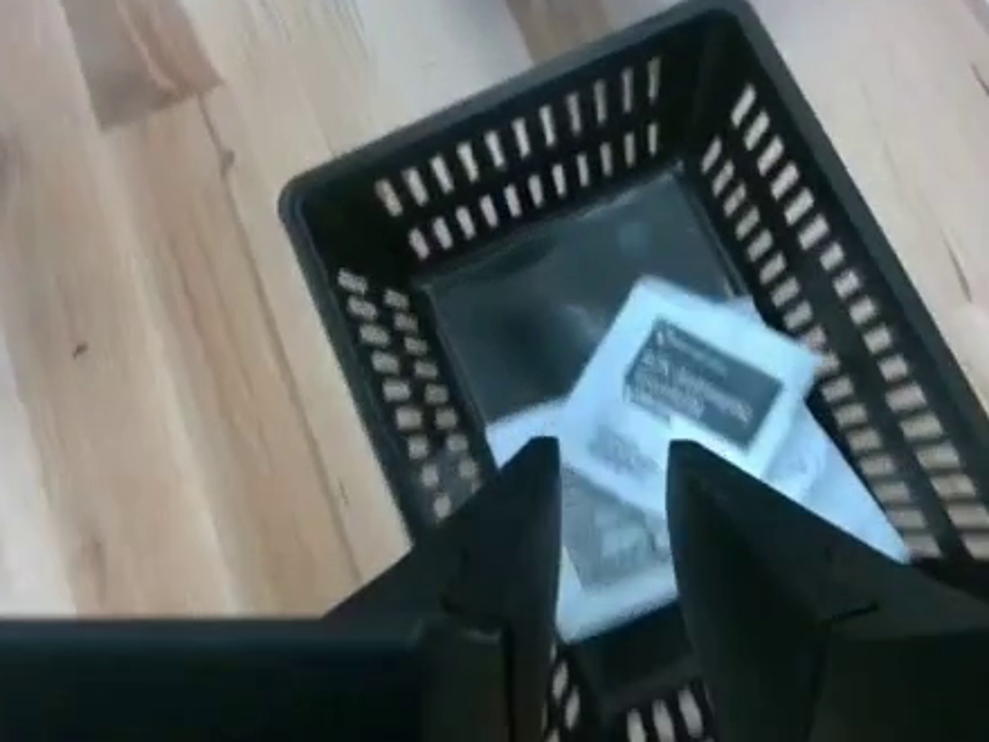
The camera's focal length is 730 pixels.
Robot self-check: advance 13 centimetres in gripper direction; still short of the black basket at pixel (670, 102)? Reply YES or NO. NO
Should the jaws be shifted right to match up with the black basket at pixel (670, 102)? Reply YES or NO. YES
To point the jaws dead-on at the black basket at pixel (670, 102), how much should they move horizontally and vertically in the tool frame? 2.0 centimetres to the right; 4.7 centimetres up
